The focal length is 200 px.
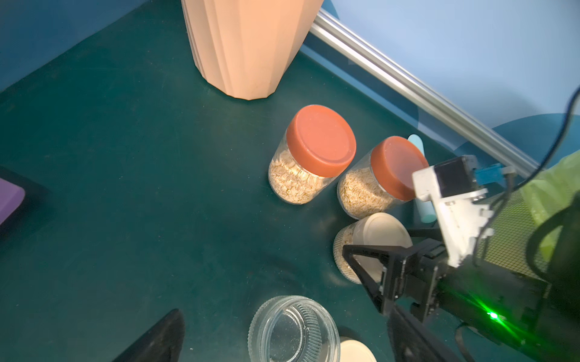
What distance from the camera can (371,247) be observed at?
0.214 metres

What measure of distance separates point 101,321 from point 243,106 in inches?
12.09

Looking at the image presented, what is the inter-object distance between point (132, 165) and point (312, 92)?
1.103 feet

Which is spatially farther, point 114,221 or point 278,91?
point 278,91

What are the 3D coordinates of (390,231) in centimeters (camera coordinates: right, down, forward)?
(12.7, 4.2, 24.8)

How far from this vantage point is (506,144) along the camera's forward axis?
454mm

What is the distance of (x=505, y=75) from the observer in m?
0.386

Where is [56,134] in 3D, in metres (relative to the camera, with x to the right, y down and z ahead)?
(-0.262, -0.065, 0.231)

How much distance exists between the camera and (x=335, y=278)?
28.5 cm

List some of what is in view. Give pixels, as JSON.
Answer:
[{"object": "beige-lidded jar", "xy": [339, 259]}]

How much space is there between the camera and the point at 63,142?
0.231 metres

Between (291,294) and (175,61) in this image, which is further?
(175,61)

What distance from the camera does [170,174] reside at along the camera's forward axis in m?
0.258

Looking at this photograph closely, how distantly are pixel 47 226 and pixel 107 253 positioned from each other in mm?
59

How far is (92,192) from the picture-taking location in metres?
0.222

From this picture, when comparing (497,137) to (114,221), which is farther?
(497,137)

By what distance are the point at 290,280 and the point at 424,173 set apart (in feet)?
0.618

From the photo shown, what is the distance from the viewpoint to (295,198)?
27.7 cm
